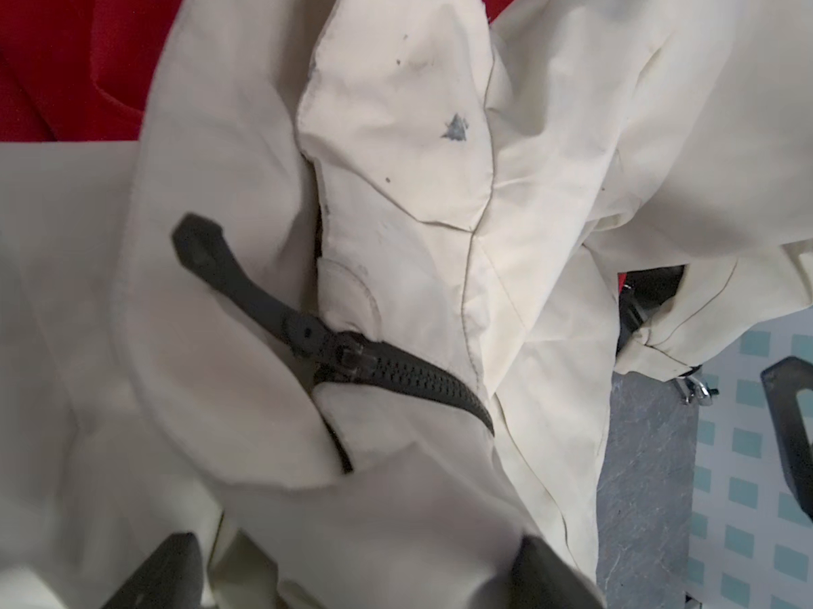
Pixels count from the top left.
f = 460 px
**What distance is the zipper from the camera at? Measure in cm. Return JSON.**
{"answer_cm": 11.2}

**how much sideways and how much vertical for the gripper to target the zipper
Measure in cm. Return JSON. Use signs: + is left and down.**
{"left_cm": -0.1, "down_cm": -2.7}

